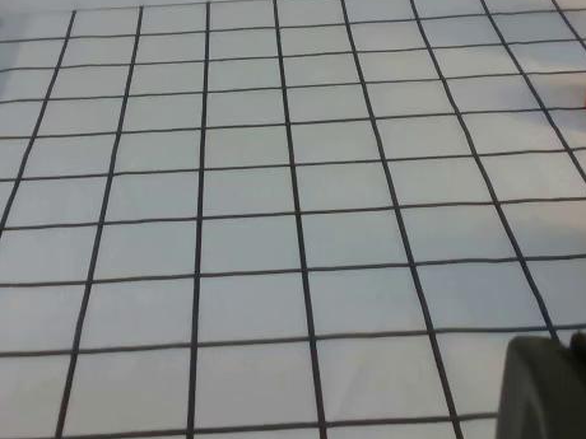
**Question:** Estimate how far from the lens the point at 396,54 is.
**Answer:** ~50.9 cm.

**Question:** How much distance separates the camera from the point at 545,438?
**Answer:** ~9.1 cm.

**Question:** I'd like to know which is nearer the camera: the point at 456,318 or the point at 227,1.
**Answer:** The point at 456,318.

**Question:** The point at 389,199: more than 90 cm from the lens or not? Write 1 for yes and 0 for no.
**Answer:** 0

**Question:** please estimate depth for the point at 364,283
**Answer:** ~35.6 cm.

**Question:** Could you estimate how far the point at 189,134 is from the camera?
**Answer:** ~44.7 cm.

